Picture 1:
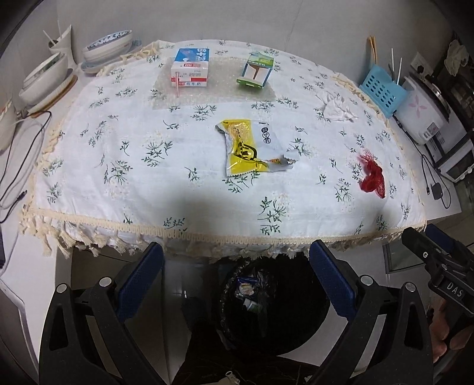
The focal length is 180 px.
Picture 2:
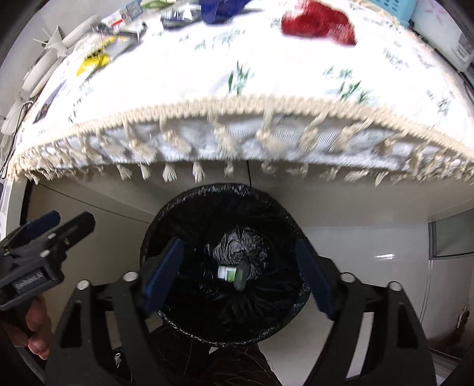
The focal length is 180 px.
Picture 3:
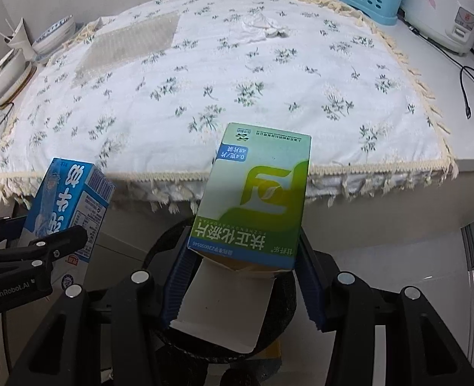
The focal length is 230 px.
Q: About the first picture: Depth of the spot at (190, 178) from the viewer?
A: The depth is 21.1cm.
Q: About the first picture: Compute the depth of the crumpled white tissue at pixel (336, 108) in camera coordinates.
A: Roughly 31.0cm from the viewpoint.
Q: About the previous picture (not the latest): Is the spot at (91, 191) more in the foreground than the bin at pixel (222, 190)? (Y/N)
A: N
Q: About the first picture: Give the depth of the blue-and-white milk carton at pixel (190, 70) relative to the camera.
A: Depth: 25.1cm.
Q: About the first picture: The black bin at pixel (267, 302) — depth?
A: Depth: 54.7cm.
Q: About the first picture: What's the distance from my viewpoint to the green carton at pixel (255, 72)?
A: Close to 28.0cm.
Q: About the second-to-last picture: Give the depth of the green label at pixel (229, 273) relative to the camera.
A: 45.4cm.
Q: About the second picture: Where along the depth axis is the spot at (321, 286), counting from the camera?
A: Roughly 7.1cm.
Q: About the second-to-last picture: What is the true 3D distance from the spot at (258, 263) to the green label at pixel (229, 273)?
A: My estimate is 8.2cm.
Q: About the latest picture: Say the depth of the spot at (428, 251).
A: 88.7cm, roughly.
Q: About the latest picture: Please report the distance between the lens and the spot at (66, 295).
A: 6.1cm.
